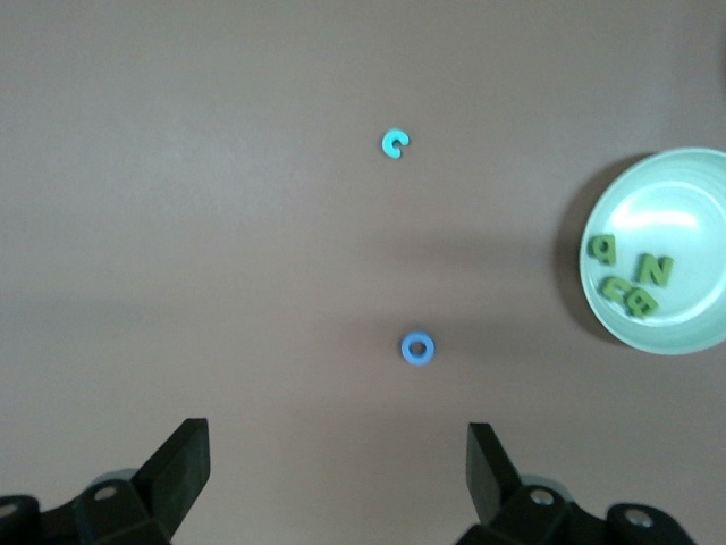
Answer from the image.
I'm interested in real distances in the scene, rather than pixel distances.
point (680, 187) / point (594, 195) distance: 8 centimetres
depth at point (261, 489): 47 centimetres
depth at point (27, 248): 43 centimetres
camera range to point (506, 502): 11 centimetres
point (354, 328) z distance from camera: 45 centimetres
